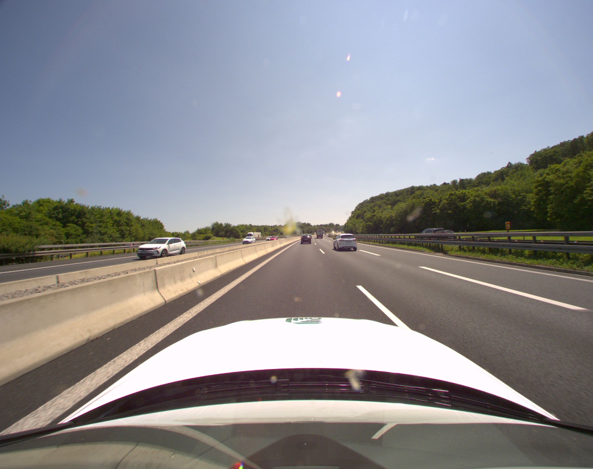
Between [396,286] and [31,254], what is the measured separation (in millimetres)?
23001

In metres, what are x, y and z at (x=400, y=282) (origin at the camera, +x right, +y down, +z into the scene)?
(3.18, 1.55, 7.07)

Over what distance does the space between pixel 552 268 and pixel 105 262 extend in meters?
24.6

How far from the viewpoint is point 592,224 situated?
33.0 meters

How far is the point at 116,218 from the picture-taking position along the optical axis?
2476 inches

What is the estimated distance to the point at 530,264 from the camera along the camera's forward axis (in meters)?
10.3

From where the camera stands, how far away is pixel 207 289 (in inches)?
259

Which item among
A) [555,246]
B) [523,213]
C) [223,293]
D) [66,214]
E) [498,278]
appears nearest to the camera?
[223,293]

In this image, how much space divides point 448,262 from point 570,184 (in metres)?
41.0

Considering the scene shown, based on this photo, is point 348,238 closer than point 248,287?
No

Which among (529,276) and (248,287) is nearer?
(248,287)

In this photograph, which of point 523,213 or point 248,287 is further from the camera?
point 523,213

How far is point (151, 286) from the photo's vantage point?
16.0 feet

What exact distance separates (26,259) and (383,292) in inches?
946

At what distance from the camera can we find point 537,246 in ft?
35.0

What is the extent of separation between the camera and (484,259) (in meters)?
12.9

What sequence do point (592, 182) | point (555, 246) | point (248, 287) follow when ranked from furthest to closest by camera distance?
point (592, 182)
point (555, 246)
point (248, 287)

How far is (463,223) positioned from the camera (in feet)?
258

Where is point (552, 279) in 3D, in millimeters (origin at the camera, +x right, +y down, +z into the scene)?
(8330, 1502, 7339)

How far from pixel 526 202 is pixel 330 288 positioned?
9604 centimetres

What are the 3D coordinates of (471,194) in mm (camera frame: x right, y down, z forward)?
(60154, -13526, 78112)

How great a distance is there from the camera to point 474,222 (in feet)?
239

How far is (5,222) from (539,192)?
91536 millimetres
